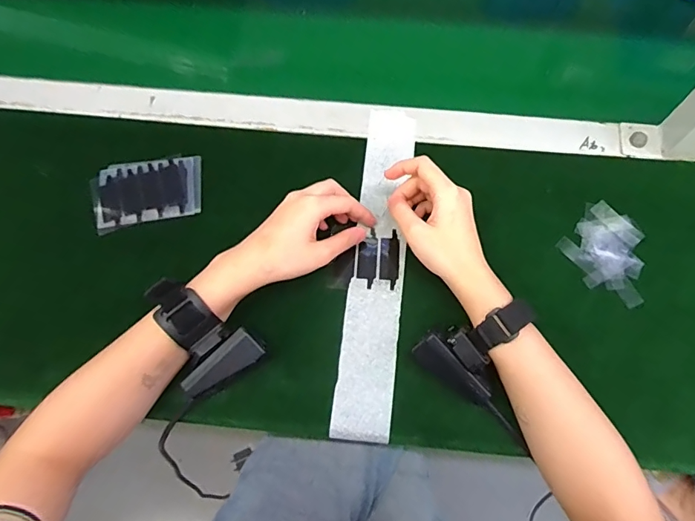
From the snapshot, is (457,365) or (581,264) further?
(581,264)

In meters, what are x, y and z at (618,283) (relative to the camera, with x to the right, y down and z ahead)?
(0.253, 0.022, 0.390)

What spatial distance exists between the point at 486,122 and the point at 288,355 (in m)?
0.31

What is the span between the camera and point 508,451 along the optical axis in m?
0.36

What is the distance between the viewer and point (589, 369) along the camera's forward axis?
0.36 meters

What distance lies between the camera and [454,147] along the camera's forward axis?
44.9cm

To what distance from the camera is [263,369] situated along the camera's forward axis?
39.0 centimetres

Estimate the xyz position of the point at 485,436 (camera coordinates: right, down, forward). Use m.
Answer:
(0.117, 0.149, 0.364)

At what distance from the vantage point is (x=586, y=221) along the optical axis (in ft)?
1.36

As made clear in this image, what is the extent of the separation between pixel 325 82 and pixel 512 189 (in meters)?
0.39

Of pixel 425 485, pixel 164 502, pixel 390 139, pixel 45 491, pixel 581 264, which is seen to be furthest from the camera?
pixel 164 502

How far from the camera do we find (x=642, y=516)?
11.15 inches

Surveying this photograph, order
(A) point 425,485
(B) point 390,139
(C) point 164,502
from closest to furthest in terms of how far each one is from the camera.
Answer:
(B) point 390,139
(A) point 425,485
(C) point 164,502

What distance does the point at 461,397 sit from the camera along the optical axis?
371mm

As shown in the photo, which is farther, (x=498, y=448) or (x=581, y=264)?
(x=581, y=264)

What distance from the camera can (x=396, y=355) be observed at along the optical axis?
1.270ft

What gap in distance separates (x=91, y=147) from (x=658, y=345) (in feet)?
1.92

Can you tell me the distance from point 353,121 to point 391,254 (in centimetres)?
15.5

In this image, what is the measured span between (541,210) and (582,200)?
0.141 ft

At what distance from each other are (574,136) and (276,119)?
0.32 metres

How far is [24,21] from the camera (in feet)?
2.06

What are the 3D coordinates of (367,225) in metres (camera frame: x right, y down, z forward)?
(0.020, -0.034, 0.423)

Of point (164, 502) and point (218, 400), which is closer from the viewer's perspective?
point (218, 400)
